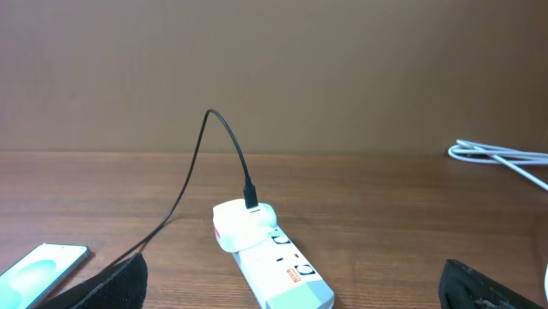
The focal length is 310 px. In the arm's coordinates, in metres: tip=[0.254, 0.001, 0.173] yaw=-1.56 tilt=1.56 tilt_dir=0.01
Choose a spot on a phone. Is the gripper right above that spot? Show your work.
Phone: at (26, 284)
Going straight down, the gripper lands: below the picture
Offset right in the picture: about -0.280 m
Offset up in the picture: about 0.159 m
Picture right, in the arm's axes = (cos(yaw), sin(yaw)) = (cos(-1.56), sin(-1.56)) = (0.011, -1.000)
Picture up, in the arm's axes = (-sin(yaw), cos(yaw)) = (1.000, 0.011)
Move = offset right * picture right + offset up * picture up = -0.280 * (0.011, -1.000) + 0.159 * (1.000, 0.011) = (0.156, 0.282) m
Target = tip + move = (0.254, 0.001) + (0.156, 0.282) = (0.410, 0.283) m
Length of the move = sqrt(0.156^2 + 0.282^2) = 0.322 m
Lined up (within 0.02 m)? 0.322 >= 0.02, so no
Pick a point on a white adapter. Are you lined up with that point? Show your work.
White adapter: at (293, 293)
Going straight down, the gripper lands: below the picture
Offset right in the picture: about 0.000 m
Offset up in the picture: about 0.135 m
Picture right, in the arm's axes = (cos(yaw), sin(yaw)) = (cos(-1.56), sin(-1.56)) = (0.011, -1.000)
Picture up, in the arm's axes = (-sin(yaw), cos(yaw)) = (1.000, 0.011)
Move = offset right * picture right + offset up * picture up = 0.000 * (0.011, -1.000) + 0.135 * (1.000, 0.011) = (0.135, 0.001) m
Target = tip + move = (0.254, 0.001) + (0.135, 0.001) = (0.389, 0.002) m
Length of the move = sqrt(0.135^2 + 0.001^2) = 0.135 m
Lined up (within 0.02 m)? 0.135 >= 0.02, so no
